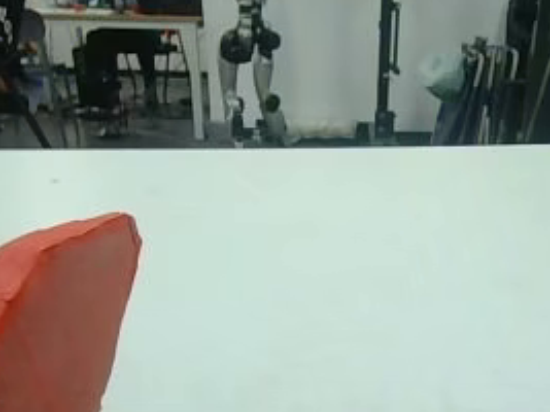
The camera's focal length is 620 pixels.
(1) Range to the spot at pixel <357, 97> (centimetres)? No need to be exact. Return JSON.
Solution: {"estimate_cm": 294}
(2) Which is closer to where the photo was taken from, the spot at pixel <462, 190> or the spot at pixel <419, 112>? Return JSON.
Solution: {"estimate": "spot at pixel <462, 190>"}
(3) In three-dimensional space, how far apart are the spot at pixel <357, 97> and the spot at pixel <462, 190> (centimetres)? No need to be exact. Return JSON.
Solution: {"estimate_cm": 249}
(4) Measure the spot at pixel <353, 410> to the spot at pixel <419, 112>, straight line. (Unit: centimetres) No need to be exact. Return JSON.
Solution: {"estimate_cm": 283}
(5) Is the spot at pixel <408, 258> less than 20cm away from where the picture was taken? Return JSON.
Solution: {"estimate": false}
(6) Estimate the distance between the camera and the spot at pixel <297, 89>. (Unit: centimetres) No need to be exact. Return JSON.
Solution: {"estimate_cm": 299}
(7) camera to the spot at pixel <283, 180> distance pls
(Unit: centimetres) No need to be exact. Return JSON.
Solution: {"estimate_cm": 53}
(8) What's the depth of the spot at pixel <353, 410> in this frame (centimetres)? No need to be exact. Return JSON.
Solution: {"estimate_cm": 23}
